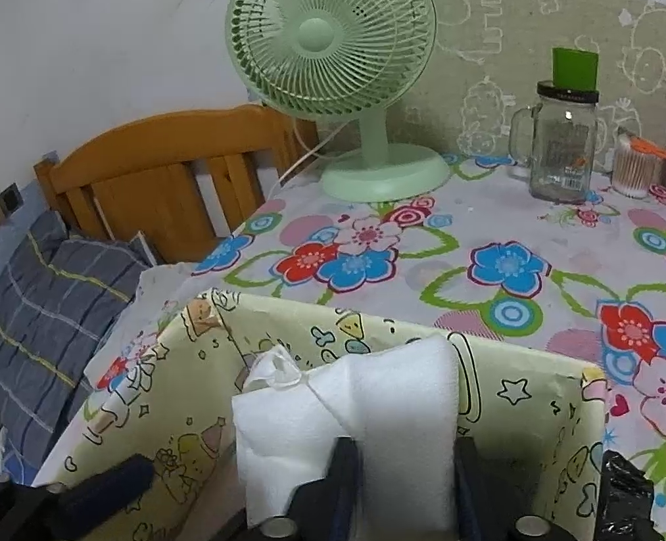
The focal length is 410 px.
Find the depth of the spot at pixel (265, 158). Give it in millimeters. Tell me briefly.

Measured from the camera, the spot at pixel (265, 158) is 733 millimeters away.

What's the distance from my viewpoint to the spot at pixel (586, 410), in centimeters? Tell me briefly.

Relative to the camera, the spot at pixel (586, 410) sits at a depth of 11.3 centimeters.

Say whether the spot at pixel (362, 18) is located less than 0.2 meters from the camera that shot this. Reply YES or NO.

NO

